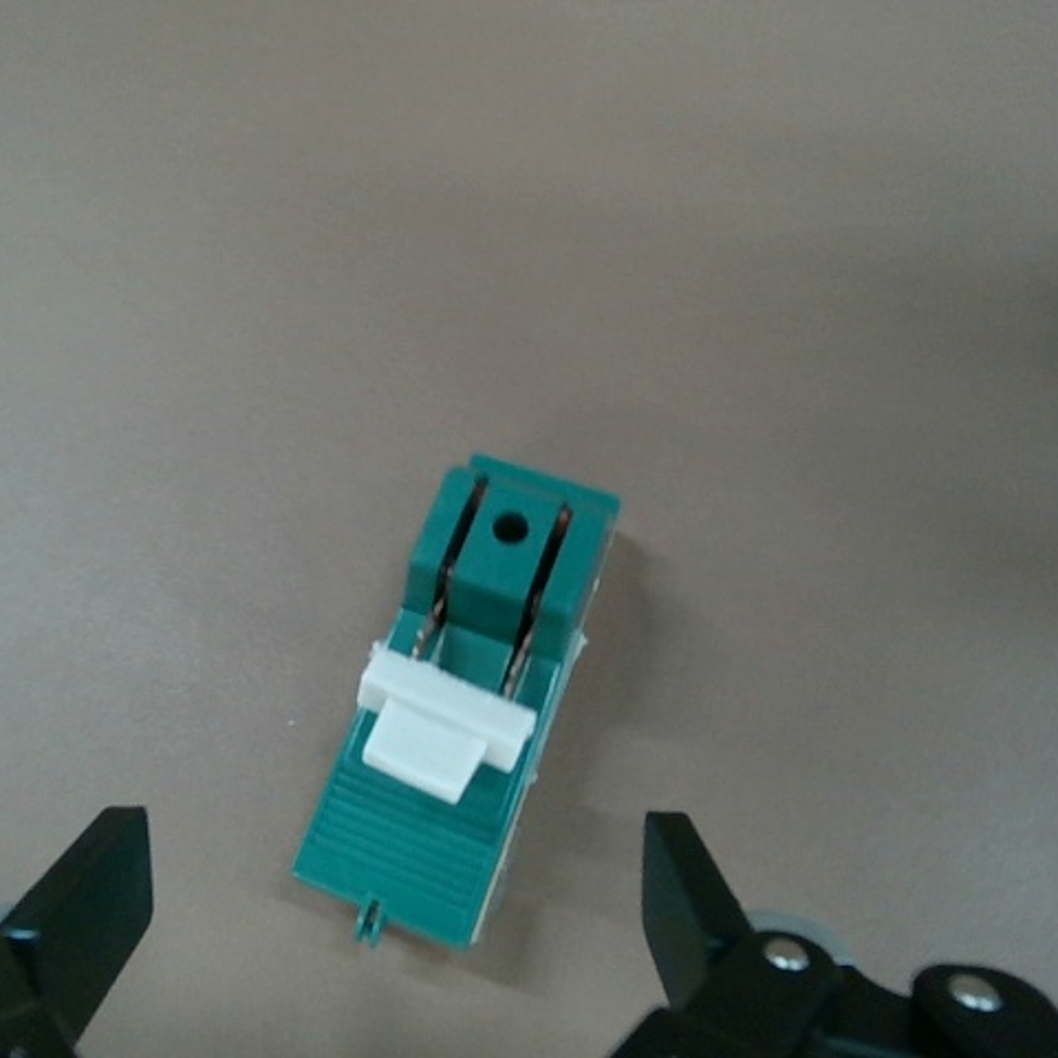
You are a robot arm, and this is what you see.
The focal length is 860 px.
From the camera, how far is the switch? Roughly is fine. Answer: It's about 21 centimetres away.
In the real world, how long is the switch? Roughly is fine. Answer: Probably 12 centimetres.
